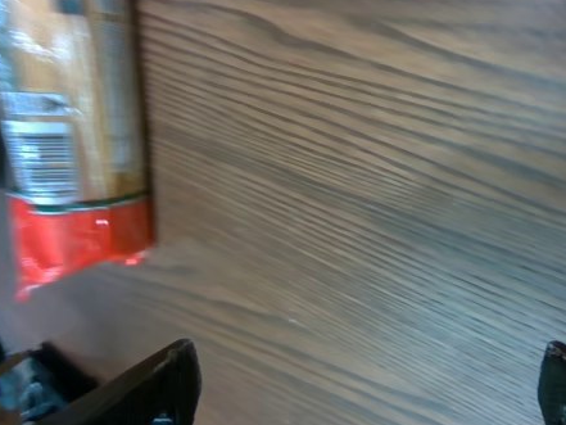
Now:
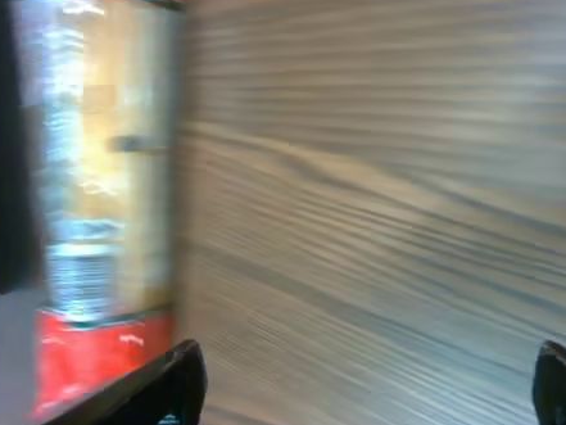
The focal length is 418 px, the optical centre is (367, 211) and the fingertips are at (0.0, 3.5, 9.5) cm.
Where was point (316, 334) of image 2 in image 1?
[293, 220]
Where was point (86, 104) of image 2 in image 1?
out of view
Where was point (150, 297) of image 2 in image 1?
[121, 183]
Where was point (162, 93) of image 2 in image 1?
out of view
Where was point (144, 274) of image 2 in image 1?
[107, 158]
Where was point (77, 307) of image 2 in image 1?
[41, 190]
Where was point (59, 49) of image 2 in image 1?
out of view
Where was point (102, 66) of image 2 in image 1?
out of view
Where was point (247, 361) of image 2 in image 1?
[222, 248]
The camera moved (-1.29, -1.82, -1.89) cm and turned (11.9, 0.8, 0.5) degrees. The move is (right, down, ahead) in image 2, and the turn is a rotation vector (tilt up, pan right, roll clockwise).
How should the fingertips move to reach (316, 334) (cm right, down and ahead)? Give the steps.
Match in image 1: (293, 220)
Lens distortion: small
With the camera's turn undone = (293, 220) rotated by (-11.9, -0.8, -0.5) degrees = (285, 309)
Shift in x = 285 - 316 = -31 px
Pixels from centre = 285 - 367 = -82 px
Depth = (focal length * move right - pixels from centre * move ahead) / shift = (418 * (-1.29) - (-82) * (-1.89)) / (-31) = (-539.22 - 154.98) / (-31) = -694.2 / (-31) = 22.4 cm
Right of the camera = (x - centre x) * depth / focal length = (316 - 367) * 22.4 / 418 = -2.7 cm
Down from the camera = (y - centre y) * depth / focal length = (334 - 211) * 22.4 / 418 = 6.6 cm
From the fingertips = (right, down, depth) - fingertips = (-2.7, 6.6, 22.4) - (0.0, 3.5, 9.5) = (-2.7, 3.1, 12.9) cm
Between the fingers? no
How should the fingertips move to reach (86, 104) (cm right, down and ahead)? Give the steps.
Match in image 1: out of view, so can't triangulate
Depth by eye ≈ 21.7 cm
Right of the camera ≈ -14.8 cm
Down from the camera ≈ -5.6 cm
From the fingertips = (right, down, depth) - fingertips = (-14.8, -5.6, 21.7) - (0.0, 3.5, 9.5) = (-14.8, -9.1, 12.2) cm
Between the fingers? no
